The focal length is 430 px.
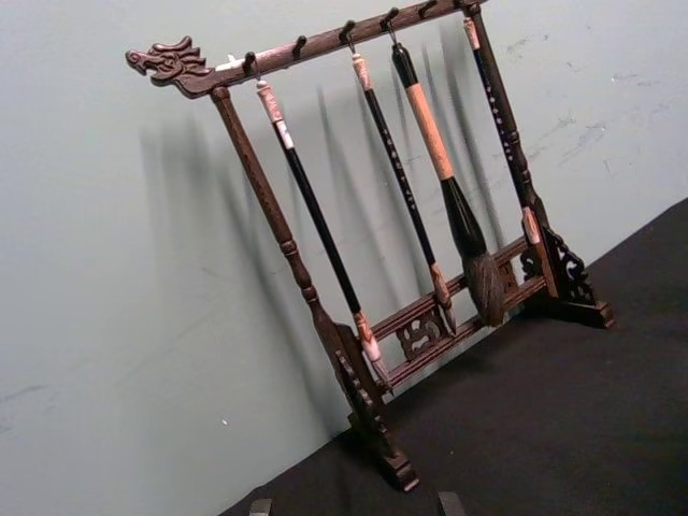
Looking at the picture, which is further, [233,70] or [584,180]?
[584,180]

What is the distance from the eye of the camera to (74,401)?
1.450ft

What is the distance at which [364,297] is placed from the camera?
1.731 feet

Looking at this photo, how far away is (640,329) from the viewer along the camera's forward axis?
47.3 cm

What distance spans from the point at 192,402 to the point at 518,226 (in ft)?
1.593

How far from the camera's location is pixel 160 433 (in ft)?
1.528

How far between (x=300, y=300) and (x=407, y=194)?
0.591 feet

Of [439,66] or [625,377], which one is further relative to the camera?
[439,66]

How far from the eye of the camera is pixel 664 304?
1.612 feet

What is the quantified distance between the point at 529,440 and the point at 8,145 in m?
0.592

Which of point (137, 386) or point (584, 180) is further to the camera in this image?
point (584, 180)

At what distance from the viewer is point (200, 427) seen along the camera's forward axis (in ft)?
1.570

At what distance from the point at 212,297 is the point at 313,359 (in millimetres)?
142

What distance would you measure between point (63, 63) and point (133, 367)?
327 millimetres

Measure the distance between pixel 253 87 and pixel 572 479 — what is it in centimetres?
50.2

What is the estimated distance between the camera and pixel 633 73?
67.4cm

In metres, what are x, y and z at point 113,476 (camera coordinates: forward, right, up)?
(0.451, -0.250, -0.243)

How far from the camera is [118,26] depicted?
449 mm

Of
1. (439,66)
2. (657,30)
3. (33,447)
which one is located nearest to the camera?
(33,447)

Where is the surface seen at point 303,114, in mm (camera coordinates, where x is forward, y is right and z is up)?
(501, -50, 162)

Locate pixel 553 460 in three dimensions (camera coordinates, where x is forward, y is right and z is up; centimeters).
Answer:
(38.1, 18.8, -19.0)

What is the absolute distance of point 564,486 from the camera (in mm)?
357

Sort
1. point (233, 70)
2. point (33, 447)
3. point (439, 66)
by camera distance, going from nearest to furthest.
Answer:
point (233, 70), point (33, 447), point (439, 66)
